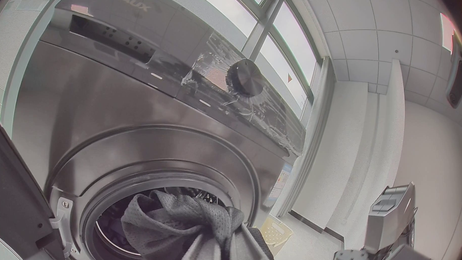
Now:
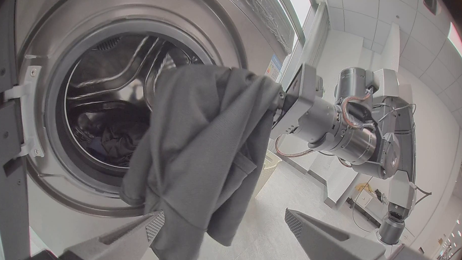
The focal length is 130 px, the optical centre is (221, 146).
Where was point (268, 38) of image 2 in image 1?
[280, 154]
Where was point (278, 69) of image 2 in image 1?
[288, 172]
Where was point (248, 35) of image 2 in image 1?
[262, 162]
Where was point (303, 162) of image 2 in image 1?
[319, 219]
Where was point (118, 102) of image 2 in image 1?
hidden
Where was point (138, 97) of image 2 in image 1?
hidden
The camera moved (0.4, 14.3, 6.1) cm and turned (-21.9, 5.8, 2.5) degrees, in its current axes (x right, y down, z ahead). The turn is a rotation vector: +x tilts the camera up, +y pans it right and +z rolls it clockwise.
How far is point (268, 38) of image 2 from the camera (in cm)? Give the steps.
Same point in image 1: (280, 154)
Lens distortion: too large to triangulate
Depth ≈ 23.0 cm
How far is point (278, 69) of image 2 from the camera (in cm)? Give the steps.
Same point in image 1: (288, 172)
Lens distortion: too large to triangulate
Depth ≈ 31.1 cm
